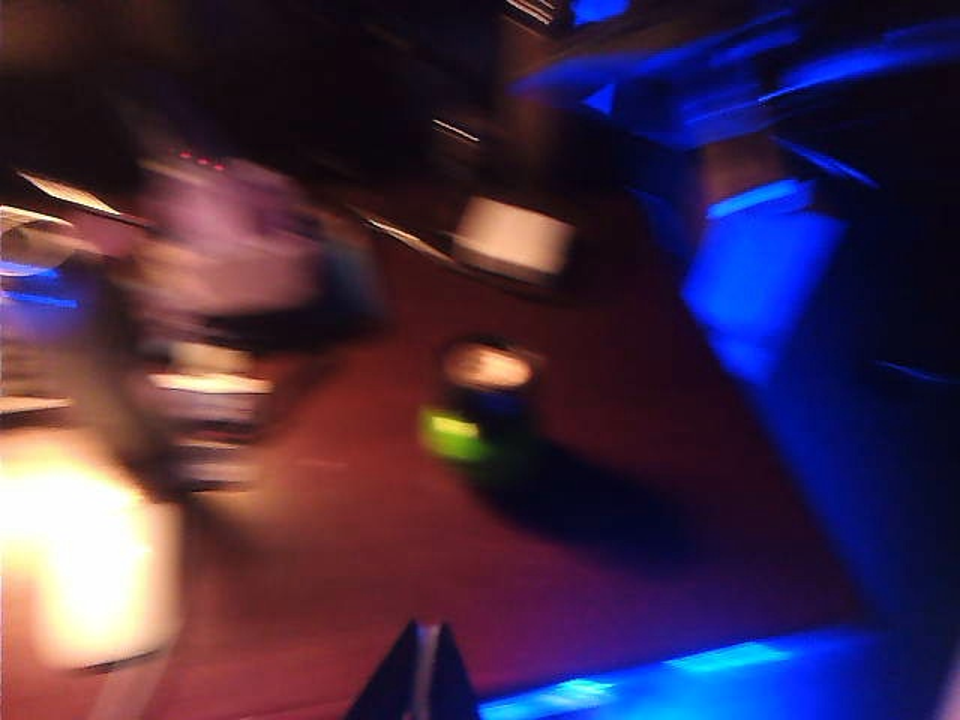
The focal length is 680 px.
Q1. Can you tell how far the apple near (453, 435) is from the camera in centimeters? Roughly is fine. Number only.
A1. 49

Q2. Along the line the hand is pointing, how far ahead of the fingertips does the cap near (488, 369) lie in centimeters? Roughly is fine. Number only.
A2. 34

